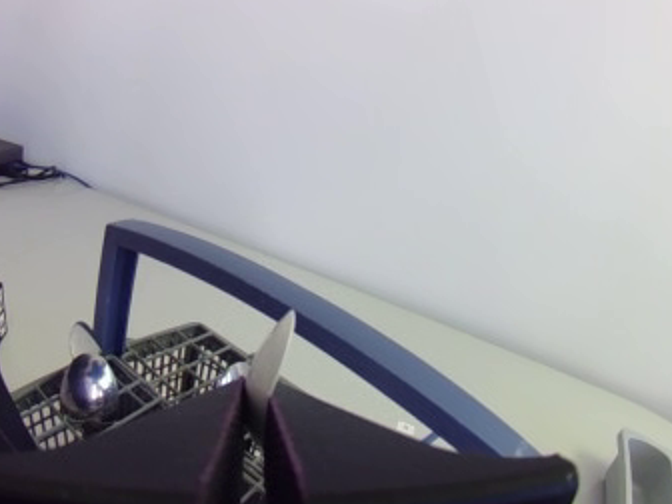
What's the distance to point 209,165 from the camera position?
The camera is 72.6 centimetres from point 209,165.
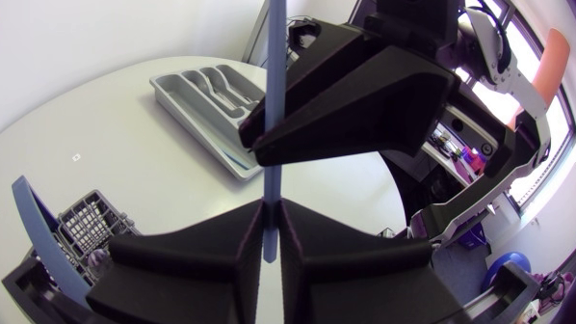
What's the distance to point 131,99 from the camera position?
The camera is 43.7 centimetres from point 131,99.
